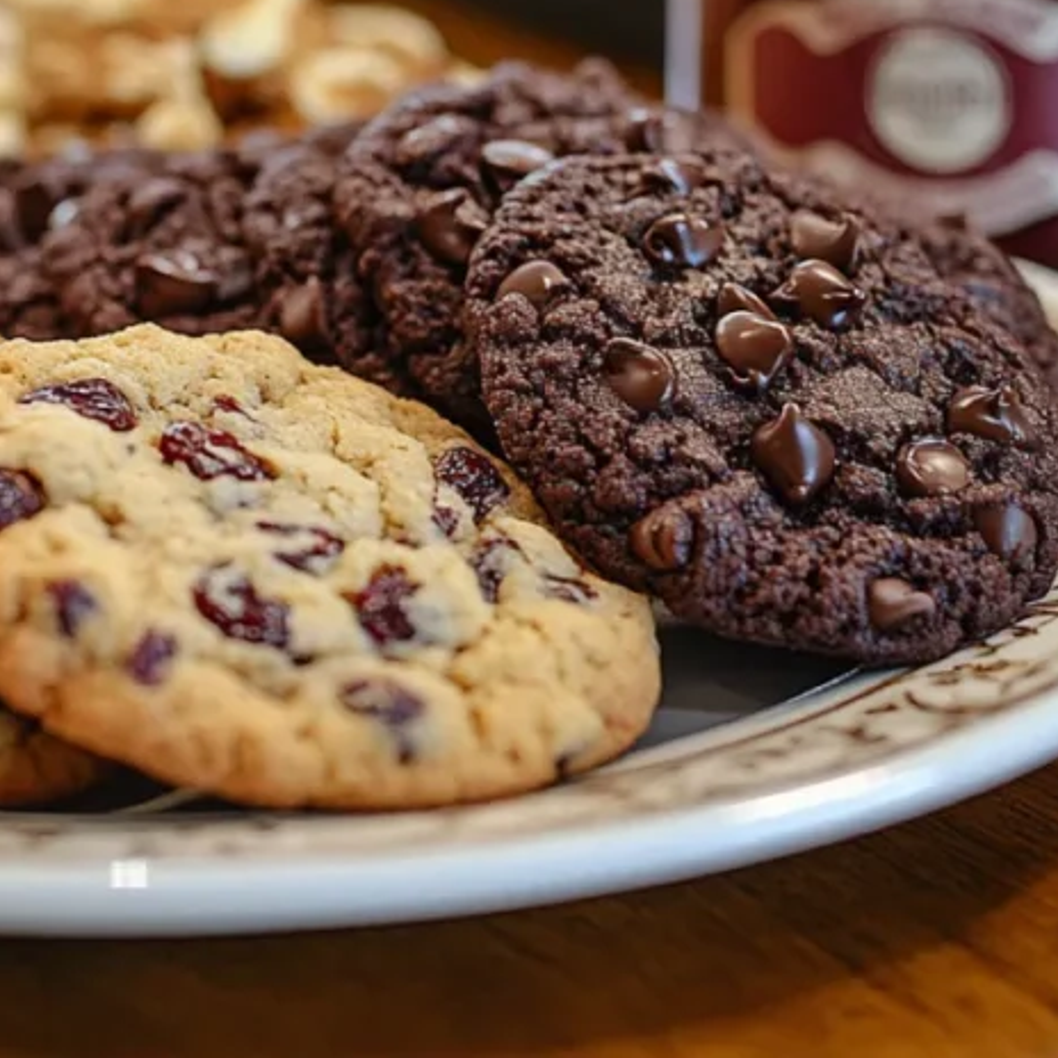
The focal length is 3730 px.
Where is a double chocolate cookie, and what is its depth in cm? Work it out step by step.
Position in the image: (769, 404)
Edges: (484, 242), (1054, 573)
Span in the image = sqrt((1054 - 484)**2 + (573 - 242)**2) = 659 px
Real span ~ 6.7 cm
Distance from the camera = focal length * real span / span in the image = 3730 * 6.7 / 659 = 37.9 cm
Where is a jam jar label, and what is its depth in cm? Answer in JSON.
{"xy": [951, 90], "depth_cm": 48.3}
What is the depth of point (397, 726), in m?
0.341
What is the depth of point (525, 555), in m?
0.365
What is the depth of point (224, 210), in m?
0.424
